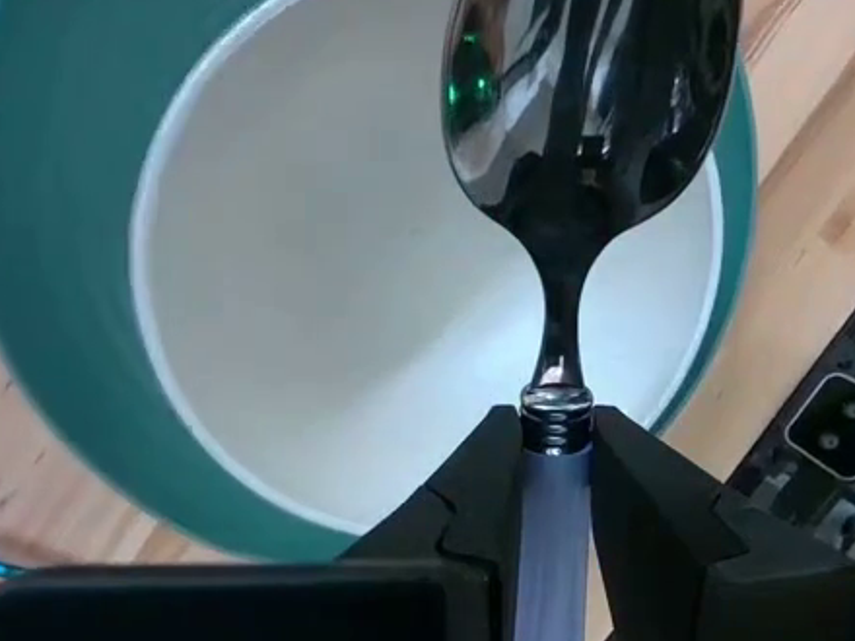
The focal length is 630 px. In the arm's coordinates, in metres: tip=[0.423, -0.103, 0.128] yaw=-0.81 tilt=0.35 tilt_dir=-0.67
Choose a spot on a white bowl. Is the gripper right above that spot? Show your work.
White bowl: at (337, 294)
Where the gripper would land: (414, 281)
Offset right in the picture ≈ -0.028 m
Offset up in the picture ≈ -0.003 m
Picture right, in the arm's axes = (cos(yaw), sin(yaw)) = (cos(-0.81), sin(-0.81)) = (0.689, -0.724)
Picture up, in the arm's axes = (-sin(yaw), cos(yaw)) = (0.724, 0.689)
Move = offset right * picture right + offset up * picture up = -0.028 * (0.689, -0.724) + (-0.003) * (0.724, 0.689) = (-0.021, 0.018) m
Goal = tip + move = (0.423, -0.103) + (-0.021, 0.018) = (0.402, -0.085) m
Distance to move = sqrt((-0.021)^2 + 0.018^2) = 0.028 m
Lined up (within 0.02 m)? 0.028 >= 0.02, so no
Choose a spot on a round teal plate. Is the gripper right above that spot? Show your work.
Round teal plate: at (90, 45)
Where the gripper would land: (414, 281)
Offset right in the picture ≈ -0.087 m
Offset up in the picture ≈ 0.075 m
Picture right, in the arm's axes = (cos(yaw), sin(yaw)) = (cos(-0.81), sin(-0.81)) = (0.689, -0.724)
Picture up, in the arm's axes = (-sin(yaw), cos(yaw)) = (0.724, 0.689)
Move = offset right * picture right + offset up * picture up = -0.087 * (0.689, -0.724) + 0.075 * (0.724, 0.689) = (-0.006, 0.115) m
Goal = tip + move = (0.423, -0.103) + (-0.006, 0.115) = (0.417, 0.012) m
Distance to move = sqrt((-0.006)^2 + 0.115^2) = 0.115 m
Lined up (within 0.02 m)? 0.115 >= 0.02, so no
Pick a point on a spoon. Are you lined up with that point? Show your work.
Spoon: at (587, 55)
Where the gripper would land: (414, 281)
Offset right in the picture ≈ 0.003 m
Offset up in the picture ≈ 0.062 m
Picture right, in the arm's axes = (cos(yaw), sin(yaw)) = (cos(-0.81), sin(-0.81)) = (0.689, -0.724)
Picture up, in the arm's axes = (-sin(yaw), cos(yaw)) = (0.724, 0.689)
Move = offset right * picture right + offset up * picture up = 0.003 * (0.689, -0.724) + 0.062 * (0.724, 0.689) = (0.047, 0.041) m
Goal = tip + move = (0.423, -0.103) + (0.047, 0.041) = (0.470, -0.062) m
Distance to move = sqrt(0.047^2 + 0.041^2) = 0.062 m
Lined up (within 0.02 m)? 0.062 >= 0.02, so no
